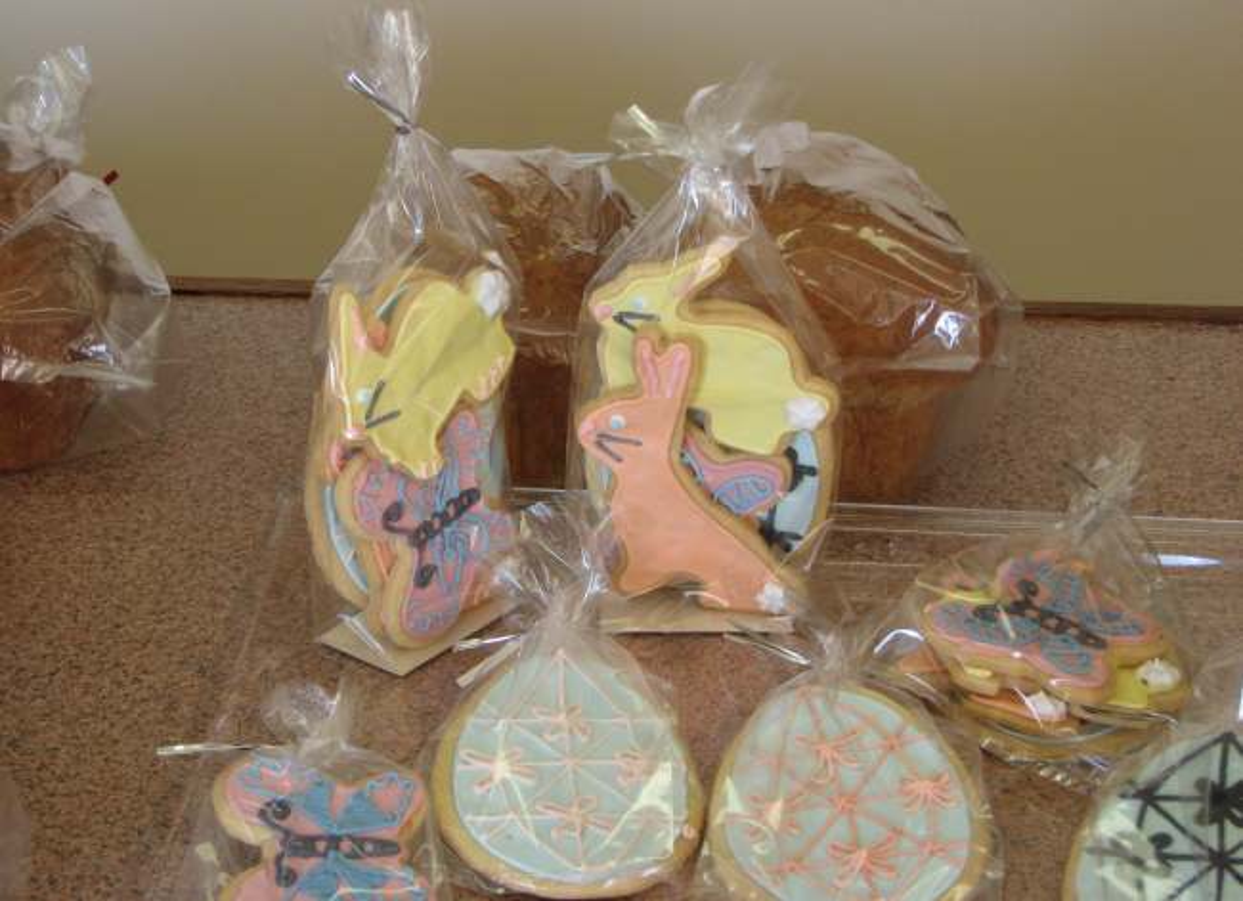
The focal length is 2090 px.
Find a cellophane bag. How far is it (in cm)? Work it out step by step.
Position in the image: (706, 375)
Edges: (698, 92), (714, 605)
Apparent span = √((714 - 698)² + (605 - 92)²) = 513 px
Physical span ≈ 19.5 cm
Depth = focal length × physical span / apparent span = 2090 × 19.5 / 513 = 79.4 cm
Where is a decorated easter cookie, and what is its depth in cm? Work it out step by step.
Position in the image: (729, 375)
Edges: (633, 268), (828, 502)
Apparent span = √((828 - 633)² + (502 - 268)²) = 305 px
Physical span ≈ 11.4 cm
Depth = focal length × physical span / apparent span = 2090 × 11.4 / 305 = 78.1 cm
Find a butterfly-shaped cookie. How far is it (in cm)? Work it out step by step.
Position in the image: (1043, 628)
Edges: (920, 611), (1167, 645)
Apparent span = √((1167 - 920)² + (645 - 611)²) = 249 px
Physical span ≈ 9.2 cm
Depth = focal length × physical span / apparent span = 2090 × 9.2 / 249 = 77.2 cm
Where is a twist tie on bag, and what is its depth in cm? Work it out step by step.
Position in the image: (291, 724)
Edges: (155, 754), (354, 708)
Apparent span = √((354 - 155)² + (754 - 708)²) = 204 px
Physical span ≈ 7.4 cm
Depth = focal length × physical span / apparent span = 2090 × 7.4 / 204 = 75.8 cm
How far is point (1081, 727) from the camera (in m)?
0.763
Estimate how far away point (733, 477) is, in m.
0.801
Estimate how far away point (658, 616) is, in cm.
82.5
